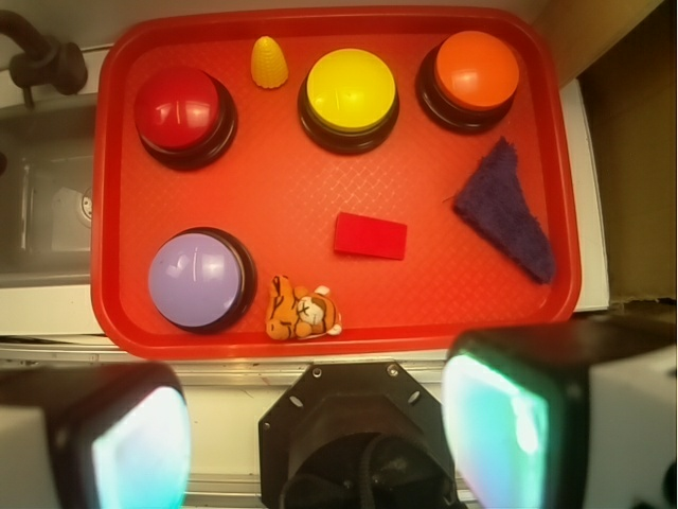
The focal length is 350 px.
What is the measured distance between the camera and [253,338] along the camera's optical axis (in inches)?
11.12

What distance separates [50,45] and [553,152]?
1.459 ft

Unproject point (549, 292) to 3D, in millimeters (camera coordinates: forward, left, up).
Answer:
(295, -198, -28)

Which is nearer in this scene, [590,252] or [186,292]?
[186,292]

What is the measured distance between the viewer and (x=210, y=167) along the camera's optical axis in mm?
297

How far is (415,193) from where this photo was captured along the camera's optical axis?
0.978ft

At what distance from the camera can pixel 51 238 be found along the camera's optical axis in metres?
0.293

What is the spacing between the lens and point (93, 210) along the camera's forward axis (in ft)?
0.929

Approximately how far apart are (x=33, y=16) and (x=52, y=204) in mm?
166

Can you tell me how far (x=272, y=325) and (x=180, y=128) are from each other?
0.558 ft

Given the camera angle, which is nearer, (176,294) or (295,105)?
(176,294)

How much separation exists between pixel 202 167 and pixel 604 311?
38.0 cm

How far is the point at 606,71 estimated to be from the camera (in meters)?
0.281

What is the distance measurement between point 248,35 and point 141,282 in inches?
9.32

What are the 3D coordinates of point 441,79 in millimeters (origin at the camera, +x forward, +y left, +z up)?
(271, -95, 144)

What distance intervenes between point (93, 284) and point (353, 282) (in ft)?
0.706

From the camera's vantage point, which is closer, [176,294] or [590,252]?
[176,294]

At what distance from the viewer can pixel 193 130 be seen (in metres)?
0.274

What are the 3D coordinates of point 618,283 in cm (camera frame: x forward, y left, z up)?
(29.5, -26.7, -2.2)

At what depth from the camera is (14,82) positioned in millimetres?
280

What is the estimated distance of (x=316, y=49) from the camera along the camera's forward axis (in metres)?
0.306
